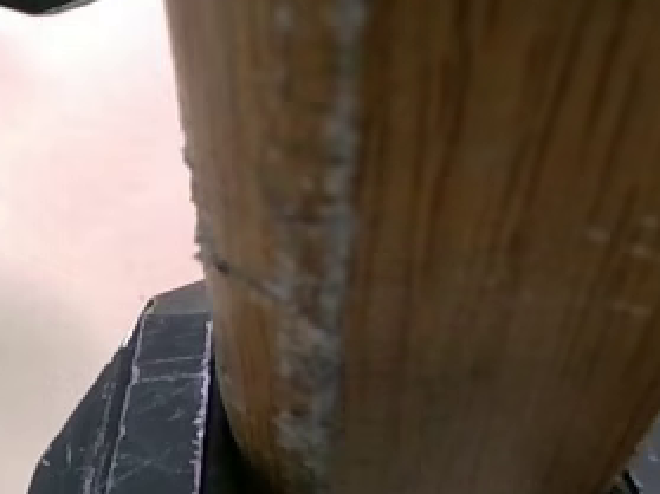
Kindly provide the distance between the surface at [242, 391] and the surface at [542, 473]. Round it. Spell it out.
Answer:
two centimetres
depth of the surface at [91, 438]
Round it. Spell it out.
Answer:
seven centimetres
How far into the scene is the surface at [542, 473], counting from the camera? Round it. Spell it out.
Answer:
six centimetres
